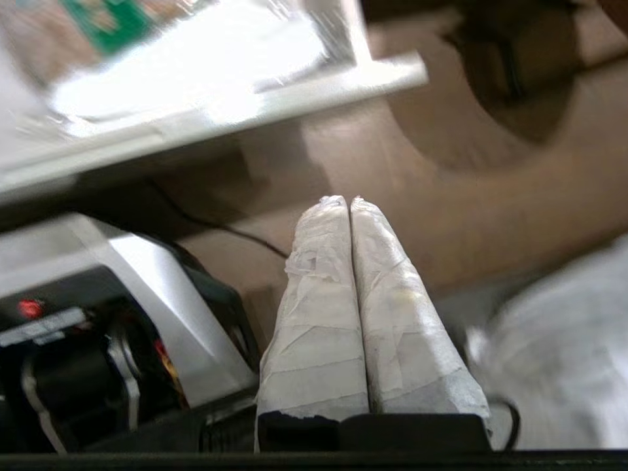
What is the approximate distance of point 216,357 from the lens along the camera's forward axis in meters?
0.688

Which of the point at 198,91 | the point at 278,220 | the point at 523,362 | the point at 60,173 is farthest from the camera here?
the point at 278,220

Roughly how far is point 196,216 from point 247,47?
1.831 feet

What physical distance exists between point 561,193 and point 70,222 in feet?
3.522

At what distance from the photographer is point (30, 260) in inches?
25.31

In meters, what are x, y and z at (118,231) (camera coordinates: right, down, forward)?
(-0.309, -0.006, 0.663)

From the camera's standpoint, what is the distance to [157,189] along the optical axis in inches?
35.35

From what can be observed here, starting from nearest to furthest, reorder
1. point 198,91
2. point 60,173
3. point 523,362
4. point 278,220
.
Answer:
point 60,173
point 198,91
point 523,362
point 278,220

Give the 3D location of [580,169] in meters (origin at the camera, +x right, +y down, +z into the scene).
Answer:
(0.666, -0.165, 1.048)

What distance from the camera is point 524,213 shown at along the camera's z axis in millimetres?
1049

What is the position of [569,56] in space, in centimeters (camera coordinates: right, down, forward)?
(62.0, -43.4, 101.9)

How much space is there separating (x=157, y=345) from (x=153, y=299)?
0.276 ft

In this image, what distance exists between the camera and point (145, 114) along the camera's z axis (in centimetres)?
39.5

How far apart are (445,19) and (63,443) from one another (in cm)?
114.4

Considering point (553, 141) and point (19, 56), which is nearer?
point (19, 56)

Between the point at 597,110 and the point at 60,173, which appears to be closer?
the point at 60,173

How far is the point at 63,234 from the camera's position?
2.121 ft

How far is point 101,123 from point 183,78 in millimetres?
91

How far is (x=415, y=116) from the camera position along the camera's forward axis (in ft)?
3.194

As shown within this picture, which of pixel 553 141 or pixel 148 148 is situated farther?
pixel 553 141

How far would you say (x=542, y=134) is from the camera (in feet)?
3.378

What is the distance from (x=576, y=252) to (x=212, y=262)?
2.944ft

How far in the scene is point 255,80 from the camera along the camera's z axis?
40.3 cm
